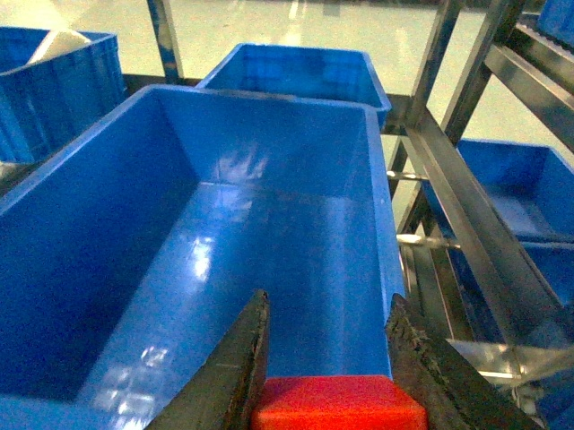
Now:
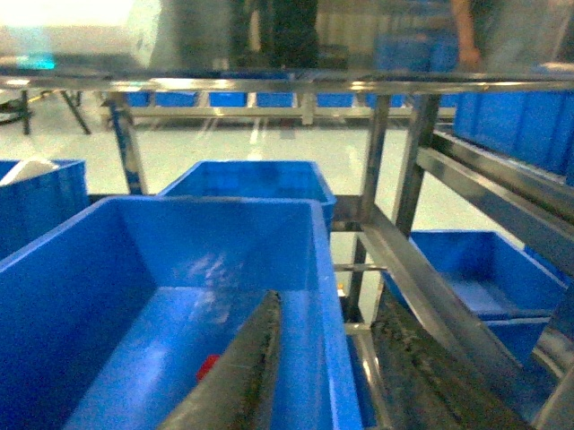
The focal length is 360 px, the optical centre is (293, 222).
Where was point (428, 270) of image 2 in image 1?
[476, 189]
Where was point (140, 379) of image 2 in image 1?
[190, 271]
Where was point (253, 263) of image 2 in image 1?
[296, 167]
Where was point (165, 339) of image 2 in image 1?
[209, 235]
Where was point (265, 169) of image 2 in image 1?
[310, 58]
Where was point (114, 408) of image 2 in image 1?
[167, 294]
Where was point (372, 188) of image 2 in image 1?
[427, 88]
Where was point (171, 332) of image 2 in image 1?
[215, 229]
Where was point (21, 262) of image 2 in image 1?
[74, 157]
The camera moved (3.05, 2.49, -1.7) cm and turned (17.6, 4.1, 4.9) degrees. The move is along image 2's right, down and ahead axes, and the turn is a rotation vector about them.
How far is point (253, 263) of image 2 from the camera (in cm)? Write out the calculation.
Same point in image 1: (296, 167)
Lens distortion: small
Corrected for the turn = (296, 167) rotated by (-17.6, -4.1, -4.9) degrees = (270, 279)
Parallax in x = 270 - 253 = 17 px
Pixels from centre = 270 - 293 = -23 px
Depth = (focal length * move right - pixels from centre * move ahead) / parallax = (360 * 3.05 - (-23) * (-1.7)) / 17 = (1098 - 39.1) / 17 = 1058.9 / 17 = 62.3 cm
